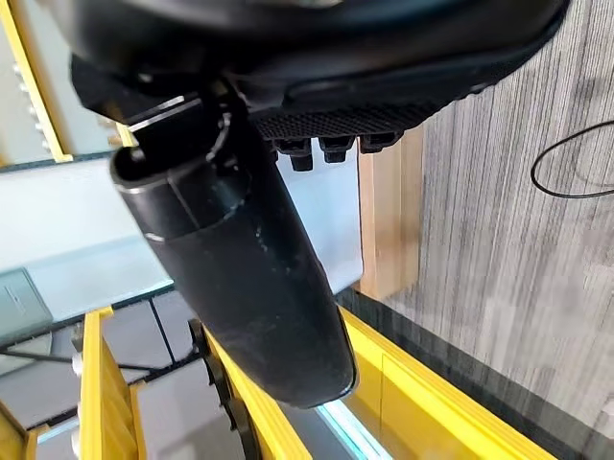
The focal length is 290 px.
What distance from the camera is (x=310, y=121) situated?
74 millimetres

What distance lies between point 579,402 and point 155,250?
0.983 meters

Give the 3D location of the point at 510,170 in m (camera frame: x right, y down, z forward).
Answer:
(0.464, -0.158, 0.658)

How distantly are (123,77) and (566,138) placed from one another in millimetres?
765

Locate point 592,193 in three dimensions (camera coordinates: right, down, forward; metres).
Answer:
(0.554, -0.090, 0.556)

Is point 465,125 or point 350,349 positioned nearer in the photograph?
point 350,349

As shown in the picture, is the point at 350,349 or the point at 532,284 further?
the point at 532,284

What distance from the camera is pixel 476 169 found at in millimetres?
715

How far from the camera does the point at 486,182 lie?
0.705 m

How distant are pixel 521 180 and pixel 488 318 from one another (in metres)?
0.389

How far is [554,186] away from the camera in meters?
0.601

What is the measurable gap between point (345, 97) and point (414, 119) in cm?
2.3

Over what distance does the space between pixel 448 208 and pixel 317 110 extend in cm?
83.7

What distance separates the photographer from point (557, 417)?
72.2 cm

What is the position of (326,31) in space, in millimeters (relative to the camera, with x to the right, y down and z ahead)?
(3, -33, 46)

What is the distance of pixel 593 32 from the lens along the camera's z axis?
1.570 ft

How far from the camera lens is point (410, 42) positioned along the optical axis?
1.90 inches

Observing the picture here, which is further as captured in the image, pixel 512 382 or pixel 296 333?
pixel 512 382

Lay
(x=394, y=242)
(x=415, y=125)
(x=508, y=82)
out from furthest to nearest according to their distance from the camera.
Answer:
(x=394, y=242) → (x=508, y=82) → (x=415, y=125)

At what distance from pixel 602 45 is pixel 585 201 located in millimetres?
276

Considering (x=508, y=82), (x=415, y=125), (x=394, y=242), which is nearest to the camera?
(x=415, y=125)

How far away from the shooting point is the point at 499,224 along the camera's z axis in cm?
71.2

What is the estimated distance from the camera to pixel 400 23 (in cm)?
4.6
